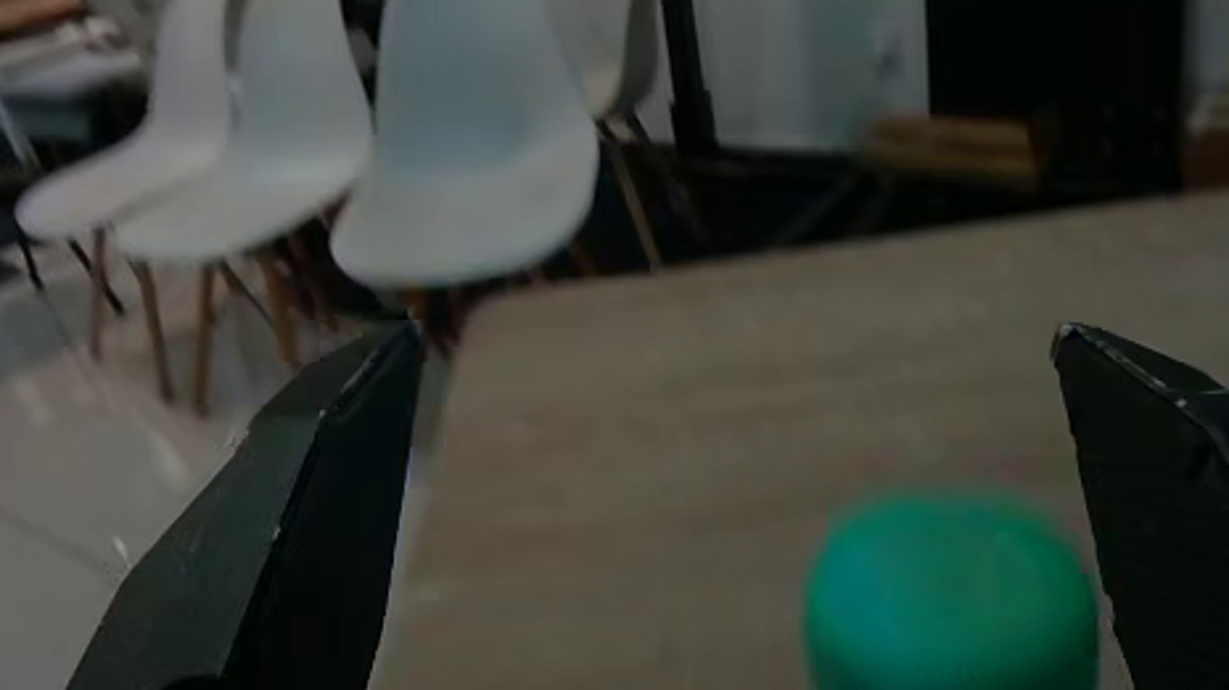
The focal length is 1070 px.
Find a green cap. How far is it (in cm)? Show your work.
Position in the image: (950, 606)
Opposite edges: (807, 645), (1098, 645)
Span in the image = 1098 - 807 = 291 px
Real span ~ 3.0 cm
Depth = focal length * real span / span in the image = 1070 * 3.0 / 291 = 11.0 cm
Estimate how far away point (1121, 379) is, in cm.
9.5
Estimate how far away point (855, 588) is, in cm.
11.6
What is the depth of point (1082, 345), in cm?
10.4
